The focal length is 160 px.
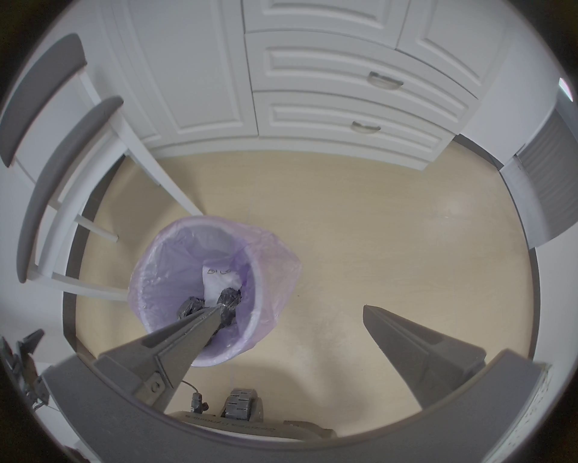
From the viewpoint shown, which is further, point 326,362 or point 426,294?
point 426,294

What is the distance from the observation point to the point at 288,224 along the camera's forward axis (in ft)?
1.649

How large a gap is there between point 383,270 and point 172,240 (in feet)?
1.834

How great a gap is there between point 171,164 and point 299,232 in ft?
2.339

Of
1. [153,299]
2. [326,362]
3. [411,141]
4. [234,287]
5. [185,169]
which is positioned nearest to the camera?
[153,299]

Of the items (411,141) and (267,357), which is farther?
(411,141)

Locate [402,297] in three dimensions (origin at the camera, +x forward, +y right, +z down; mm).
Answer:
(409, 367, 210)

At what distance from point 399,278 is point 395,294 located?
0.056m

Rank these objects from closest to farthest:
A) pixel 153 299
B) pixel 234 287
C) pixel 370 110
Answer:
pixel 153 299
pixel 234 287
pixel 370 110

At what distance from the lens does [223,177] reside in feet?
1.894

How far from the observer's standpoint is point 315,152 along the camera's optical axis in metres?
0.622

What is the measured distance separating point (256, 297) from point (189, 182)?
606mm

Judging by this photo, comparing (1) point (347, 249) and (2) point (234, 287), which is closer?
(2) point (234, 287)

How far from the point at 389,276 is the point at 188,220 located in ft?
1.826

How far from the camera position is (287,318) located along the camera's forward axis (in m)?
0.398

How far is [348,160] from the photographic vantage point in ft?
2.011

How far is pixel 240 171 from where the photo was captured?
1.925 ft

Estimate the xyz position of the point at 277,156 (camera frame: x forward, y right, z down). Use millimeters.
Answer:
(618, -47, -316)

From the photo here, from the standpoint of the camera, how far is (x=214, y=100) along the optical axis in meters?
0.399

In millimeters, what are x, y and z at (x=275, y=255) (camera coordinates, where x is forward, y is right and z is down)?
(266, -22, 40)

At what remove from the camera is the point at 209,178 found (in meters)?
0.577

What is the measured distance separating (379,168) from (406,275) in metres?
0.456

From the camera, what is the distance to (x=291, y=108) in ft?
1.441
